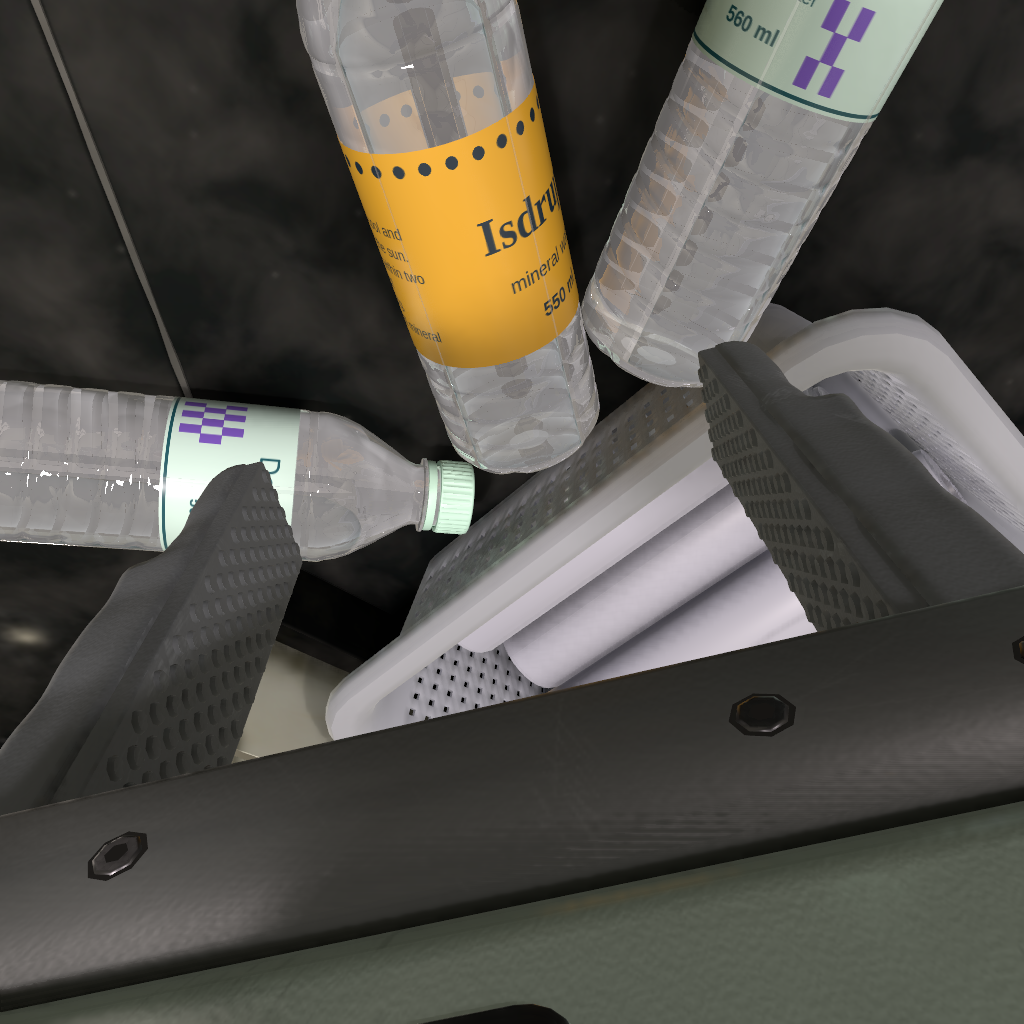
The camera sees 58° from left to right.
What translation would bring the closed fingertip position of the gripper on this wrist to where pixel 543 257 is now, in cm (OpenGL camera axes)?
(1.5, 7.4, -12.2)

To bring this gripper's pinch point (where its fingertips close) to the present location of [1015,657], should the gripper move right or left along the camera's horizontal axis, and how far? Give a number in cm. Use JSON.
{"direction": "right", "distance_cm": 4.0}

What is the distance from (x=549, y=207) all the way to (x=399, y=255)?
0.169ft

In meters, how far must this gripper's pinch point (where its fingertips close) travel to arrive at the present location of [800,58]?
0.168

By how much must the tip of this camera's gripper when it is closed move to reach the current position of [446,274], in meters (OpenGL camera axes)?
(-0.017, 0.067, -0.114)

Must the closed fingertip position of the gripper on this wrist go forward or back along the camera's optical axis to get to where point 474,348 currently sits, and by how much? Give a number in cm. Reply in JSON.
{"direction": "forward", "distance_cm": 13.5}

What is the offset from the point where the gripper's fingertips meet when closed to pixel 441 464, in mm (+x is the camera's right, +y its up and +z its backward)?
(-26, 10, -217)

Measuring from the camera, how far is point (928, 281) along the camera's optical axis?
0.396 metres

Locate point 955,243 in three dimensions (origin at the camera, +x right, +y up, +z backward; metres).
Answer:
(0.184, 0.111, -0.384)

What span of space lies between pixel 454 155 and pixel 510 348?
7.1 centimetres

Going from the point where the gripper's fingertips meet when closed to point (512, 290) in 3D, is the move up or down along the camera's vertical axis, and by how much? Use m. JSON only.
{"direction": "up", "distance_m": 0.063}

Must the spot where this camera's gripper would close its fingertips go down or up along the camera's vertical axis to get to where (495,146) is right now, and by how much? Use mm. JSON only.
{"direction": "up", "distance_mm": 98}

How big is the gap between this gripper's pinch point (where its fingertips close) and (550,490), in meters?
0.232

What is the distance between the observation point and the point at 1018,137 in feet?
1.163

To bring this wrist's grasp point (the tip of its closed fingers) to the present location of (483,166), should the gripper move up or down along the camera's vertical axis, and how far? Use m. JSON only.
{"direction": "up", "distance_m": 0.093}

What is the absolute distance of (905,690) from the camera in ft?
0.218

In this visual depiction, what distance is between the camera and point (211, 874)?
0.067 m

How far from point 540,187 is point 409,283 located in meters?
0.053

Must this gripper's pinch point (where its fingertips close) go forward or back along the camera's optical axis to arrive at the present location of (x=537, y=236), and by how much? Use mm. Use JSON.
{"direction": "forward", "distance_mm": 116}

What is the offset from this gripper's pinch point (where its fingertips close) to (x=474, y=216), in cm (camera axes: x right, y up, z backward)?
(-0.7, 8.1, -10.0)
